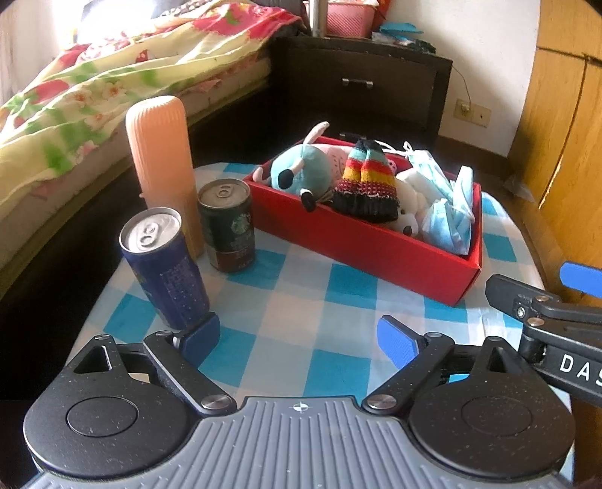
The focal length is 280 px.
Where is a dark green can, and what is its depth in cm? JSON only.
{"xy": [227, 226], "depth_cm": 26.3}
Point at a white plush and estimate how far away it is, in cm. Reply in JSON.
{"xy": [405, 210], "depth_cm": 29.0}
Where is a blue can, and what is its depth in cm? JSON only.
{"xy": [161, 263], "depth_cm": 19.0}
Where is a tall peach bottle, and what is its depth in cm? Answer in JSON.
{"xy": [161, 157], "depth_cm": 22.5}
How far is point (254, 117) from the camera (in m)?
0.753
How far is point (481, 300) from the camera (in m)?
0.287
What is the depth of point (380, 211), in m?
0.262
